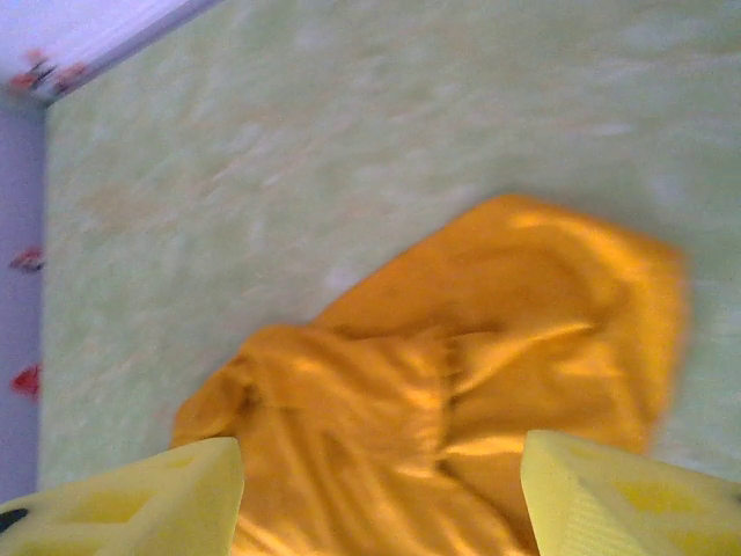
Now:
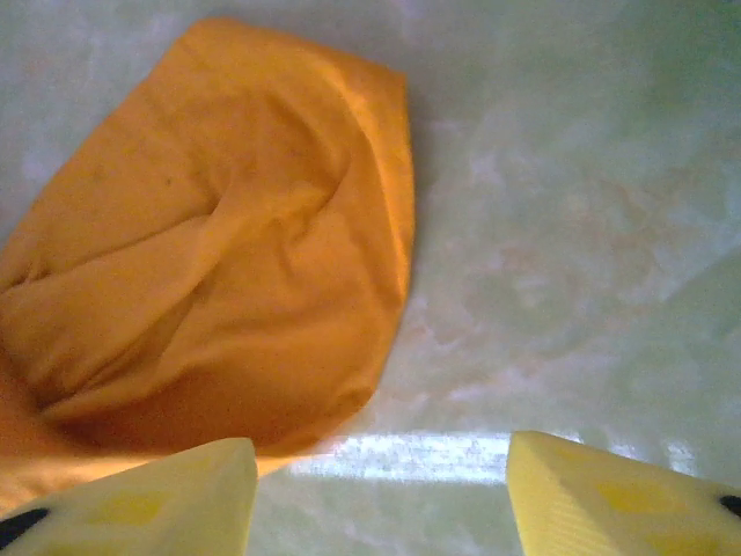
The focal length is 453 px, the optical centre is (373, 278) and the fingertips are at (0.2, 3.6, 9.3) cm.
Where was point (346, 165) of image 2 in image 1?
[613, 308]
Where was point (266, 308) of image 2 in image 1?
[525, 410]
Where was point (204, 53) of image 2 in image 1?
[497, 217]
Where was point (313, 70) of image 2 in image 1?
[593, 237]
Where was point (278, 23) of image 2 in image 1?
[564, 201]
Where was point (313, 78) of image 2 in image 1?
[591, 242]
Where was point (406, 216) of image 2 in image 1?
[669, 351]
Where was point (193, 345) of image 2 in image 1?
[456, 433]
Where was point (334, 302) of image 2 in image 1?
[591, 411]
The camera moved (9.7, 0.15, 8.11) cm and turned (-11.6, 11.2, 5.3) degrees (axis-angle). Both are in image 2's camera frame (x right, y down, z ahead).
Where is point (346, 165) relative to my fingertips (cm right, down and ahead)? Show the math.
Match in image 1: (613, 308)
Lens distortion: small
With the camera's turn undone = (613, 308) rotated by (11.6, -11.2, -5.3) degrees = (508, 200)
Shift in x = 508 - 346 = 162 px
Pixels from centre = 508 - 373 = 135 px
Depth = (focal length × move right - pixels from centre × move ahead) / shift = (453 × 9.7 - 135 × 8.11) / 162 = (4394.1 - 1094.85) / 162 = 3299.25 / 162 = 20.4 cm
Right of the camera = (x - centre x) × depth / focal length = (346 - 373) × 20.4 / 453 = -1.2 cm
Down from the camera = (y - centre y) × depth / focal length = (165 - 278) × 20.4 / 453 = -5.1 cm
From the fingertips = (right, down, depth) - fingertips = (-1.2, -5.1, 20.4) - (0.2, 3.6, 9.3) = (-1.4, -8.7, 11.1) cm
Would closing now pinch that exact spot? no
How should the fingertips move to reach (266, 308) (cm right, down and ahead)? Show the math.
Match in image 1: (525, 410)
Lens distortion: small
With the camera's turn undone = (525, 410) rotated by (11.6, -11.2, -5.3) degrees = (434, 302)
Shift in x = 434 - 266 = 168 px
Pixels from centre = 434 - 373 = 61 px
Depth = (focal length × move right - pixels from centre × move ahead) / shift = (453 × 9.7 - 61 × 8.11) / 168 = (4394.1 - 494.71) / 168 = 3899.39 / 168 = 23.2 cm
Right of the camera = (x - centre x) × depth / focal length = (266 - 373) × 23.2 / 453 = -5.5 cm
Down from the camera = (y - centre y) × depth / focal length = (308 - 278) × 23.2 / 453 = 1.5 cm
From the fingertips = (right, down, depth) - fingertips = (-5.5, 1.5, 23.2) - (0.2, 3.6, 9.3) = (-5.7, -2.1, 13.9) cm
Would closing now pinch that exact spot? no
